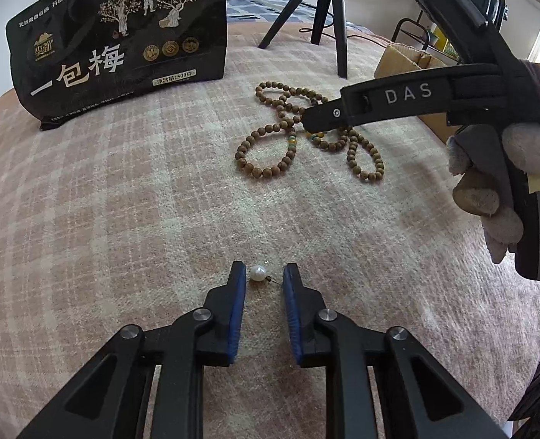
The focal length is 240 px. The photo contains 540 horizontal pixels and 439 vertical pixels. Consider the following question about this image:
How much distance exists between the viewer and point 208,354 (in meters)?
0.062

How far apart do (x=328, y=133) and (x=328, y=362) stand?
177mm

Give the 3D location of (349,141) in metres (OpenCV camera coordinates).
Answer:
(0.070, -0.069, 0.193)

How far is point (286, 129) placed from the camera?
7.28 inches

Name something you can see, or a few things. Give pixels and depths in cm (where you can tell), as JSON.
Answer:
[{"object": "pink-and-cream plaid blanket", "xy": [107, 236], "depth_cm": 12.2}, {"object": "tangled brown wooden bead necklace", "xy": [292, 147]}, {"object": "thin metal post", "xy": [275, 281], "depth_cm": 12.6}, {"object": "black printed snack bag", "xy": [120, 40], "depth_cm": 14.0}]

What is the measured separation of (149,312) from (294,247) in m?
0.090

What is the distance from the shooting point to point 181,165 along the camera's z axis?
0.155 meters

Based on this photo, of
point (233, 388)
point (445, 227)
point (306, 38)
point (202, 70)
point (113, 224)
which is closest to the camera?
point (233, 388)

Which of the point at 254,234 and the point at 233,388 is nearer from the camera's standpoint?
the point at 233,388

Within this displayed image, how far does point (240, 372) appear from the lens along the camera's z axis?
0.333ft

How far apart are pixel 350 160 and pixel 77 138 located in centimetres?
24.5

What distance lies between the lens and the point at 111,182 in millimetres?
140

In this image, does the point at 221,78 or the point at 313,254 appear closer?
the point at 313,254

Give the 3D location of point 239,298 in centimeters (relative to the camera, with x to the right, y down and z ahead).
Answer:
(-1.2, 3.2, 9.1)

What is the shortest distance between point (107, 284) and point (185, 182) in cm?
8.3

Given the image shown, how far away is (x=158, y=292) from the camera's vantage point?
0.372 feet

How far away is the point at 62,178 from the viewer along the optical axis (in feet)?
0.440

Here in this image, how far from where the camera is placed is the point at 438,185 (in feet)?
0.606
